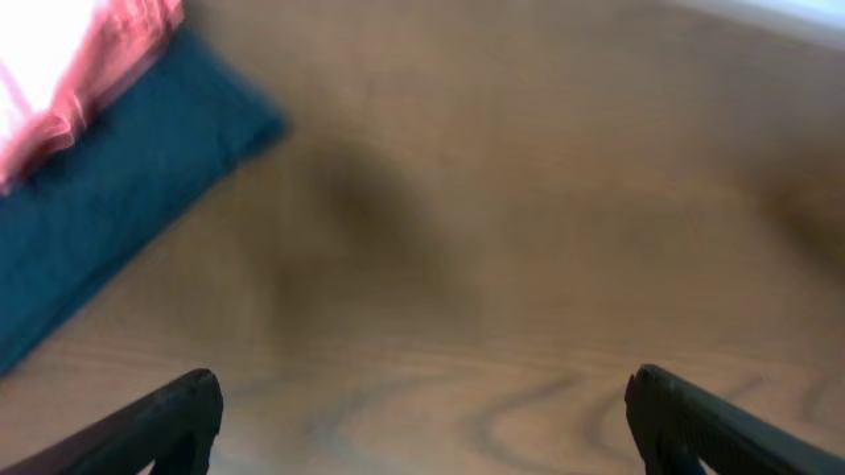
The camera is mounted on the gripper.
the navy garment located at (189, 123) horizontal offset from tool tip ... Left by 16 centimetres.
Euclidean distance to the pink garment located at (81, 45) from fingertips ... 26 centimetres.
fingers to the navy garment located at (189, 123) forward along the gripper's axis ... 21 centimetres.
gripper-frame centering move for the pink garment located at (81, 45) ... Left by 18 centimetres, then up by 6 centimetres.
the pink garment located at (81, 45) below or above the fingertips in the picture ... Above.
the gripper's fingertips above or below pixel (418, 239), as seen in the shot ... Below.
